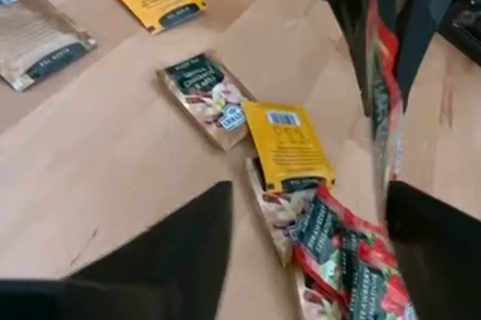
Forward gap along the approach axis between gripper tips and the yellow sachet at (295,161), in centimeters? No need to be exact.
Answer:
The forward distance from the fingertips along the approach axis to the yellow sachet at (295,161) is 18 centimeters.
